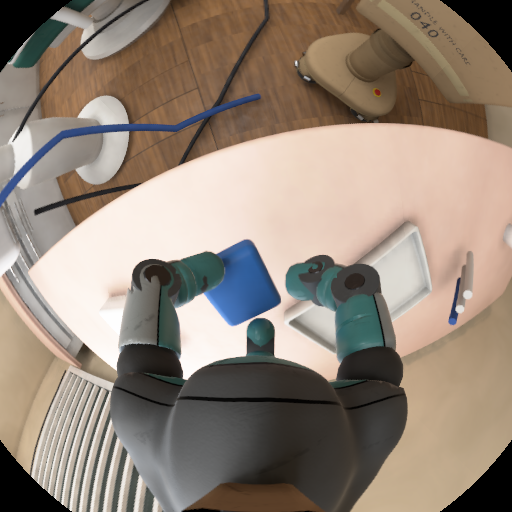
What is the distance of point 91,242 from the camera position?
0.294 meters

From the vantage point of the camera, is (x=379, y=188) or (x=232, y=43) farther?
(x=232, y=43)

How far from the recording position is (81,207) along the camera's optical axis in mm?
1090

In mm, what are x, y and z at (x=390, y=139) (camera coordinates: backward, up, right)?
(-188, 168, 194)

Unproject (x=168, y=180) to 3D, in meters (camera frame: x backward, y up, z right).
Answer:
(-0.237, 0.108, -0.125)

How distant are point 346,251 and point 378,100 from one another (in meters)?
0.847

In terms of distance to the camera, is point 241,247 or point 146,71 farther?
point 146,71

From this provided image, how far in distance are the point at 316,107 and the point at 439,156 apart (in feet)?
2.871

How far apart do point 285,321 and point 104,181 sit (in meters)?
1.433

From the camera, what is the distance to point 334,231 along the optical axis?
0.272 metres

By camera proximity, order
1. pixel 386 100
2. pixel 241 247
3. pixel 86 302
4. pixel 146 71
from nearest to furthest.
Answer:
pixel 241 247 < pixel 86 302 < pixel 386 100 < pixel 146 71

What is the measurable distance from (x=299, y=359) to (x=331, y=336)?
0.139 meters

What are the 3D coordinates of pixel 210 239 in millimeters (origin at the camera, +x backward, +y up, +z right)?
(-286, 25, -70)

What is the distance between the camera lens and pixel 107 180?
965mm

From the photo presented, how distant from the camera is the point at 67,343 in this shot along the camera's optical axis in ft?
2.765

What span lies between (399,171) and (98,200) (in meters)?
1.701

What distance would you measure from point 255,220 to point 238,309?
0.517 feet

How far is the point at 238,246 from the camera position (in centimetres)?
13.0

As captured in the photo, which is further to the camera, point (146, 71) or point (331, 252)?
point (146, 71)

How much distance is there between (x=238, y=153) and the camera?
0.717 ft

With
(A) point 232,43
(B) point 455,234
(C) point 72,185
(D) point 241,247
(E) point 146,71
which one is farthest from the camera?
(C) point 72,185

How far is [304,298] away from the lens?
10.2 cm

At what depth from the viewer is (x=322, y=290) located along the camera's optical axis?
0.282 ft
